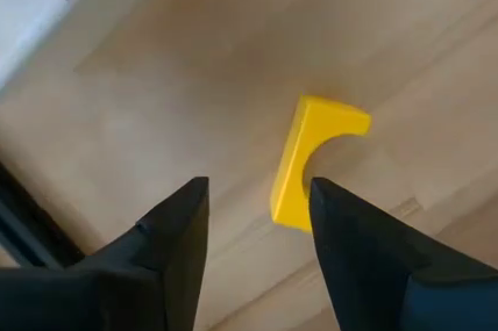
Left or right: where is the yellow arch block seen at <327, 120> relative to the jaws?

right

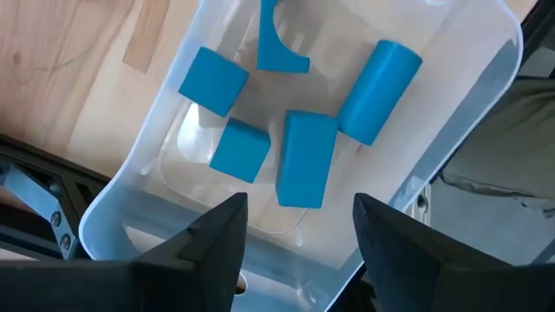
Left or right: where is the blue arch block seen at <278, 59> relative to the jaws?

left

